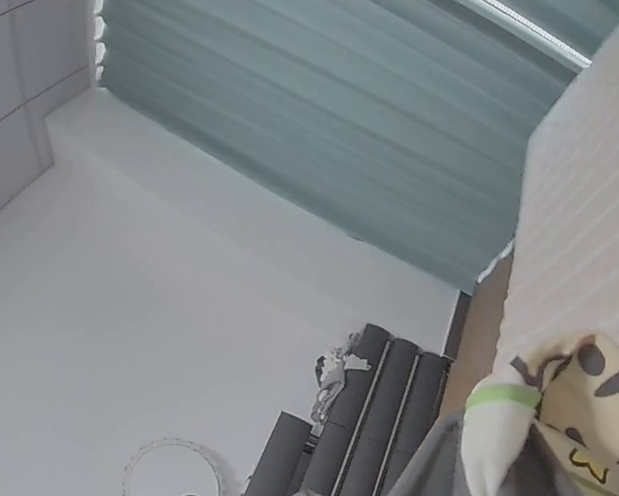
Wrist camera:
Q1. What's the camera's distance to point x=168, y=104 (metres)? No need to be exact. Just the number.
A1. 2.58

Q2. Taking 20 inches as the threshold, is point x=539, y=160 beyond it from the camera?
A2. Yes.

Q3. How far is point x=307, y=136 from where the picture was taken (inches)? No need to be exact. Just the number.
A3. 87

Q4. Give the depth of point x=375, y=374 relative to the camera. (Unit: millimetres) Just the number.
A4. 2142

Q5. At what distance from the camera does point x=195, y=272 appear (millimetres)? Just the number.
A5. 2513

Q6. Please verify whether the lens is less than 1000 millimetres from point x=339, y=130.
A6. No.

